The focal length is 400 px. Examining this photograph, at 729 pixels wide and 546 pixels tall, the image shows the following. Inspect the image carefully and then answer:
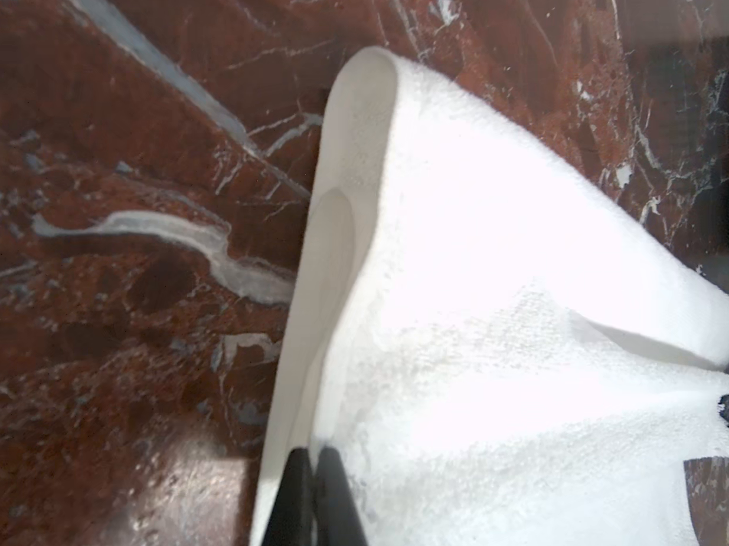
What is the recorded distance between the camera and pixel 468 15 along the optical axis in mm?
171

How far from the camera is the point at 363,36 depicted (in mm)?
137

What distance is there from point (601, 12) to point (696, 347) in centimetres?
23.5

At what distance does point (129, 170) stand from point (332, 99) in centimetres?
6.7

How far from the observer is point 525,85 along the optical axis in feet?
0.65

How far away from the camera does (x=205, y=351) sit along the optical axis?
111mm

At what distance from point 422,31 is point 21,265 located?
0.498ft

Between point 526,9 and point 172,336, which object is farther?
point 526,9

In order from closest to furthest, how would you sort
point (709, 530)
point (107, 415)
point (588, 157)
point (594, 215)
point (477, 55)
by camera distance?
point (107, 415), point (477, 55), point (594, 215), point (588, 157), point (709, 530)

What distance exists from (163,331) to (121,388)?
16 millimetres

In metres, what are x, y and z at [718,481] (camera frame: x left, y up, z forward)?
(-0.329, -0.181, 0.431)

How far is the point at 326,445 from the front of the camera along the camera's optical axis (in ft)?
0.32

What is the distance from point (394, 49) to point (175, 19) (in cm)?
7.9

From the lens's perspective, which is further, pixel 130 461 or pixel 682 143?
pixel 682 143

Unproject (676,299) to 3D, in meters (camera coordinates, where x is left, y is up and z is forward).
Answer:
(-0.205, -0.015, 0.293)

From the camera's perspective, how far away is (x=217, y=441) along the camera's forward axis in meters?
0.12

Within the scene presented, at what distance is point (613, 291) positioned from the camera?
231 mm

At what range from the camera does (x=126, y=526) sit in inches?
4.00

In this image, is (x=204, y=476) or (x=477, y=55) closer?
(x=204, y=476)

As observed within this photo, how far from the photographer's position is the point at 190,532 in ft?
0.37

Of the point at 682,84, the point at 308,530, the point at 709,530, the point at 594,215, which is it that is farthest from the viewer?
the point at 709,530

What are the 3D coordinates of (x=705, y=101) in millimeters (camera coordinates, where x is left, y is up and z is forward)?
(-277, 134, 355)

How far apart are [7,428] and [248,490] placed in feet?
0.22
